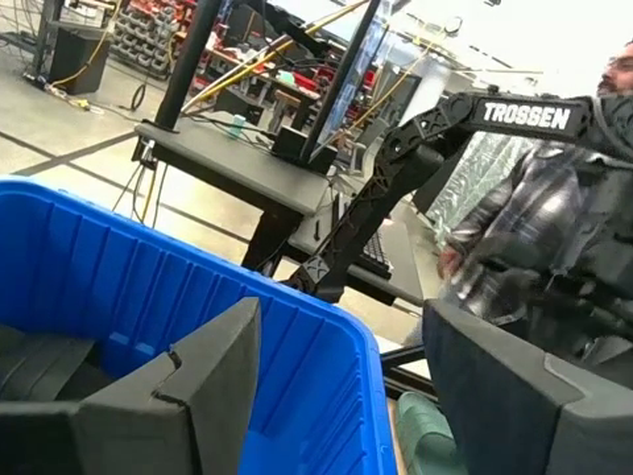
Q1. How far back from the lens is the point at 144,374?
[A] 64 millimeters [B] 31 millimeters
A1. [A]

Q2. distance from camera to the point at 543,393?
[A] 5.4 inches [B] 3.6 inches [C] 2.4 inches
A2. [C]

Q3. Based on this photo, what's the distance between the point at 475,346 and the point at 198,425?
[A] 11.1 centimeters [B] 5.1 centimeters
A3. [B]

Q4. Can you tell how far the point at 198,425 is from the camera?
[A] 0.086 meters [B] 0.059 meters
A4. [B]

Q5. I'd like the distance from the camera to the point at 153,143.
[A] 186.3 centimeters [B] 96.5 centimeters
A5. [B]

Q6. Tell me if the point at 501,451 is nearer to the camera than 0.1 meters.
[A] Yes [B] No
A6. [A]

